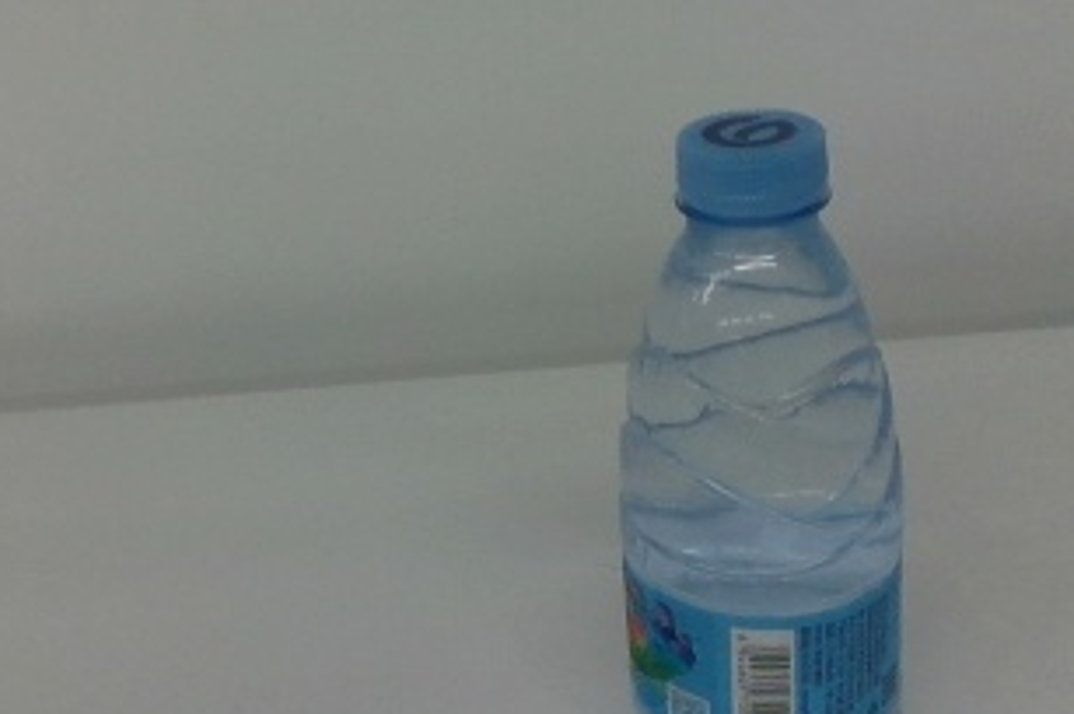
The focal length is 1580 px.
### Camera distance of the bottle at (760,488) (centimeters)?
33.1 centimeters.

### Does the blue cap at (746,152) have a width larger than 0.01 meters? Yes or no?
Yes.

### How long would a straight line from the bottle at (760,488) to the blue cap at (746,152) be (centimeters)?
7.1 centimeters.

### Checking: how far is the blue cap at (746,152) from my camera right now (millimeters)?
312 millimeters.

